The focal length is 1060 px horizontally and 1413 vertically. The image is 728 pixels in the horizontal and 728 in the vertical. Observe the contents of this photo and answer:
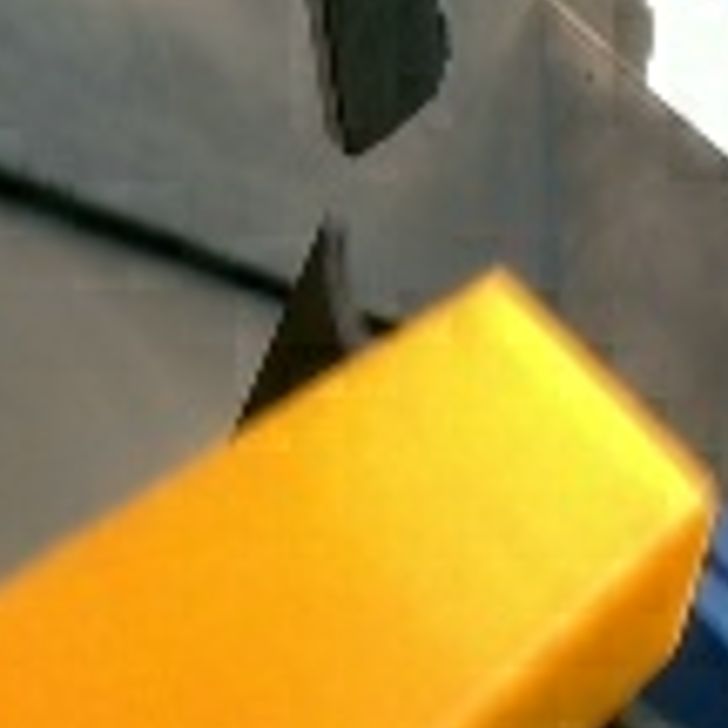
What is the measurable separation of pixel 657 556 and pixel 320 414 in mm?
47

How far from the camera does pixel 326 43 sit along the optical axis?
158mm

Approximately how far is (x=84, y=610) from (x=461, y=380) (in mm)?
56

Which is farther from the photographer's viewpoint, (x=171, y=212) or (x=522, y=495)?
(x=171, y=212)

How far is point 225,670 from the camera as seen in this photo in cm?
12.0

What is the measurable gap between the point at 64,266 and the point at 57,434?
0.087m

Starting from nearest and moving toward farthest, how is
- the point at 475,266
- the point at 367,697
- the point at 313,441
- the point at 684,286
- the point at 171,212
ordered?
the point at 367,697 < the point at 313,441 < the point at 171,212 < the point at 475,266 < the point at 684,286

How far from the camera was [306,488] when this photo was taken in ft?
0.448

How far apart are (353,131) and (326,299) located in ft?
0.119

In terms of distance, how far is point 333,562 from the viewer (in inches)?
5.08

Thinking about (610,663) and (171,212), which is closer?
(610,663)

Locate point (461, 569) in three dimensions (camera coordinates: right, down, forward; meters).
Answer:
(0.012, 0.019, 0.129)

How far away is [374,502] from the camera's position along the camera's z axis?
0.135 meters

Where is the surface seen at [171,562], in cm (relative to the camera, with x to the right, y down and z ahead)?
(-2.3, 1.8, 13.0)

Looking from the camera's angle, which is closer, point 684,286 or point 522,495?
point 522,495

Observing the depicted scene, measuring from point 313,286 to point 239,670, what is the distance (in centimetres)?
8.6

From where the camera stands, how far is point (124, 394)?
297mm

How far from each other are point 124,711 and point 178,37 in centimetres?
32.6

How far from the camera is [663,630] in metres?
0.138

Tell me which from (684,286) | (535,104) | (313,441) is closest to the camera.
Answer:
(313,441)

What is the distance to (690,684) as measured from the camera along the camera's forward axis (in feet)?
0.851

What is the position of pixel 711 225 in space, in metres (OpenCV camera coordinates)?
(0.205, -0.062, 0.608)

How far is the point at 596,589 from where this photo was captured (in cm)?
12.8
